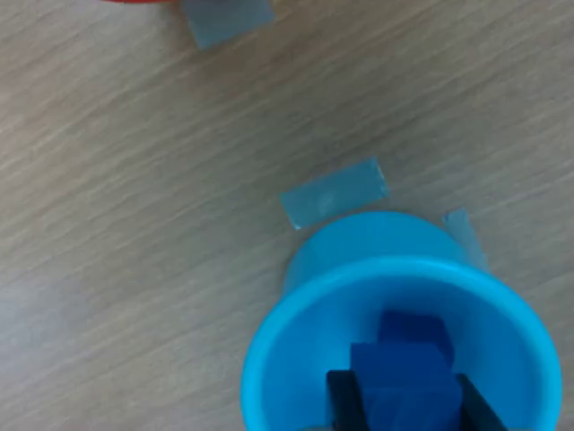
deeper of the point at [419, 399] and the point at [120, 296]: The point at [120, 296]
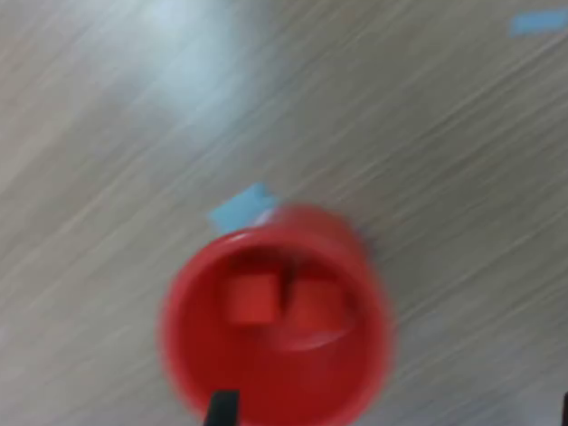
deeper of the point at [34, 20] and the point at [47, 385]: The point at [47, 385]
